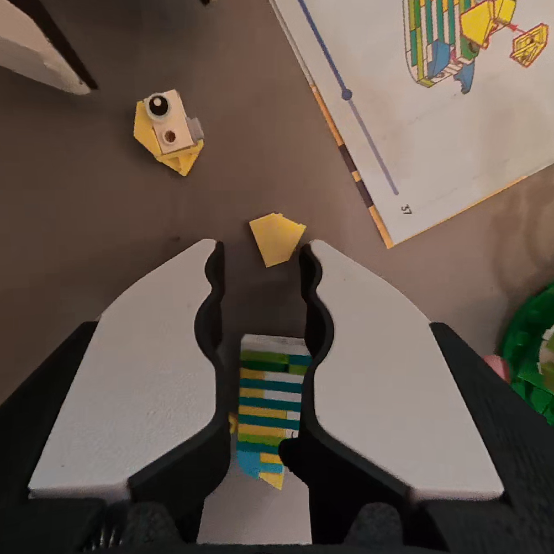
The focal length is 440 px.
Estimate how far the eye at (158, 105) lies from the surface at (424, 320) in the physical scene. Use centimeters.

9.4

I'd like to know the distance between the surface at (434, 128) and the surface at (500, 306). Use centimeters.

6.5

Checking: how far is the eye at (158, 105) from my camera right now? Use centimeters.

12.8

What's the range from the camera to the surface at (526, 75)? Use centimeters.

14.2

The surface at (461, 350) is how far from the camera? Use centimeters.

8.8

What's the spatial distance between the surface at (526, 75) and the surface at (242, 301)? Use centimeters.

11.6

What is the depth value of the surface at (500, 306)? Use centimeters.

15.7

